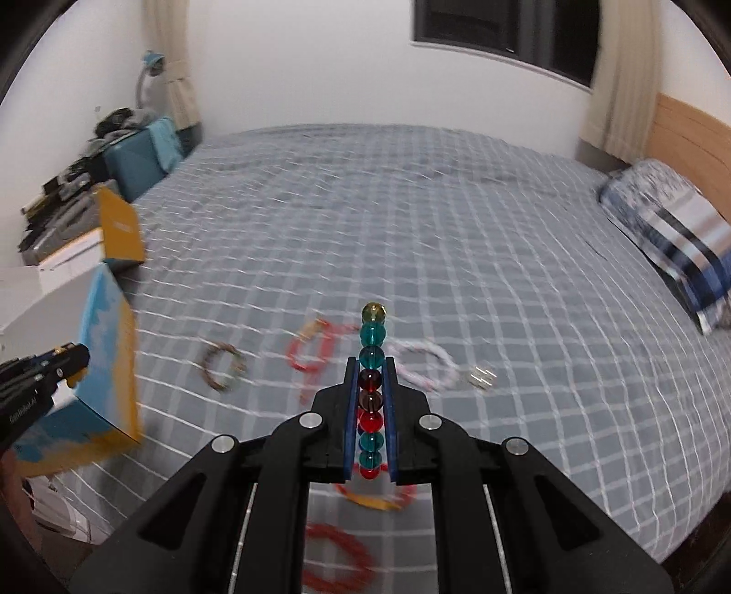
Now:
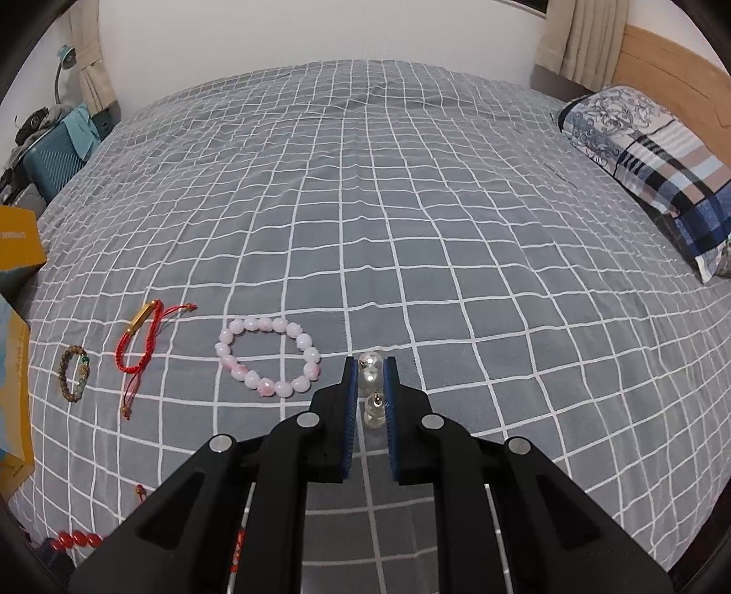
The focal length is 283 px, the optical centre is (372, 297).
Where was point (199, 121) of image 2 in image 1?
[297, 164]
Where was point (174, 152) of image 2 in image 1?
[281, 190]
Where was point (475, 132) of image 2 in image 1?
[533, 210]
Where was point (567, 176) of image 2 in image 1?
[601, 250]
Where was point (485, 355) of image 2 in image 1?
[543, 374]
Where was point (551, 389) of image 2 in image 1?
[580, 397]
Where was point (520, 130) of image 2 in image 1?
[566, 207]
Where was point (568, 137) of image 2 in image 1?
[605, 212]
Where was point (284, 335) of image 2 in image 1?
[429, 353]
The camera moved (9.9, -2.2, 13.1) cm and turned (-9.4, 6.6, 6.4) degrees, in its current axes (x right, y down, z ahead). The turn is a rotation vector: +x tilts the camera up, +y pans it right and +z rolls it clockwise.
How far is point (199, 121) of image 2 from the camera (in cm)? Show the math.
Same point in image 1: (297, 164)
Lens distortion: too large to triangulate
Estimated depth ≈ 55.8 cm
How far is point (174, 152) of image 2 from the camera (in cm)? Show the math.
Same point in image 1: (281, 190)
Lens distortion: too large to triangulate
Estimated depth ≈ 46.1 cm
